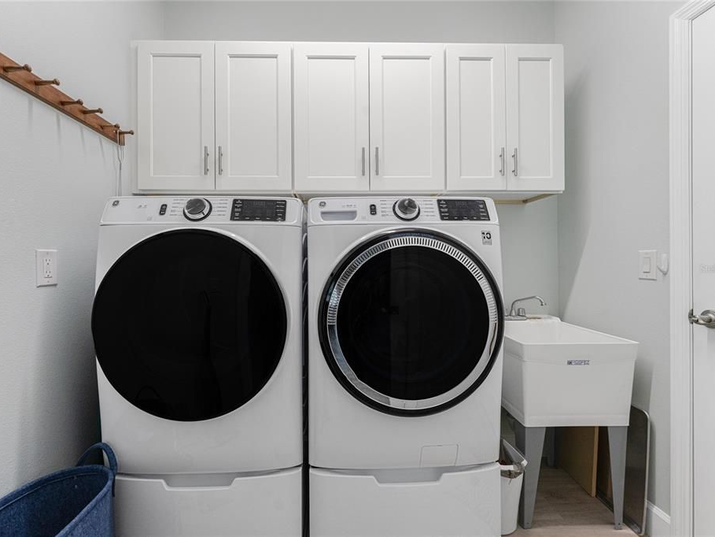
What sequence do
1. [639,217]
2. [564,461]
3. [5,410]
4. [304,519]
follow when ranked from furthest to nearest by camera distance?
[564,461], [639,217], [304,519], [5,410]

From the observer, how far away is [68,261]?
1465 mm

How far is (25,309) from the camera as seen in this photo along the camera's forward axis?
1247 millimetres

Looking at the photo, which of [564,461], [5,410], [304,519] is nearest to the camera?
[5,410]

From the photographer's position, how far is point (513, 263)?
8.52 feet

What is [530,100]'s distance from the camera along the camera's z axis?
7.09ft

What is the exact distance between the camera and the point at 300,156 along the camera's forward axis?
2081 mm

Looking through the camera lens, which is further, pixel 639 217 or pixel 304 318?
pixel 639 217

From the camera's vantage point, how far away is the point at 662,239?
5.79 feet

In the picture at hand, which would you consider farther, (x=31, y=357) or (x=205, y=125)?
(x=205, y=125)

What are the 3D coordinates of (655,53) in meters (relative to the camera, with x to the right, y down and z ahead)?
(1.23, -0.89, 1.80)

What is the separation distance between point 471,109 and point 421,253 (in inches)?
45.1

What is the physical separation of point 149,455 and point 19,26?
1384mm

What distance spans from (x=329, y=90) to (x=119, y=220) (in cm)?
123

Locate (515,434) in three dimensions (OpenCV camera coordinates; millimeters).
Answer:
(718, 754, 1950)

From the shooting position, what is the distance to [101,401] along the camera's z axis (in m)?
1.30

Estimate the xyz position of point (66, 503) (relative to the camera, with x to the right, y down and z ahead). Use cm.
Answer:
(-88, 71, 125)

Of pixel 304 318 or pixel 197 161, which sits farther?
pixel 197 161

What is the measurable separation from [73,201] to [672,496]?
8.35 ft

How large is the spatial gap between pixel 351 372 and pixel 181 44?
1801 millimetres

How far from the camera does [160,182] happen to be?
6.67 ft

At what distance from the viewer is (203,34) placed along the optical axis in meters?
2.46

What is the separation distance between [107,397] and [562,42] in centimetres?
291
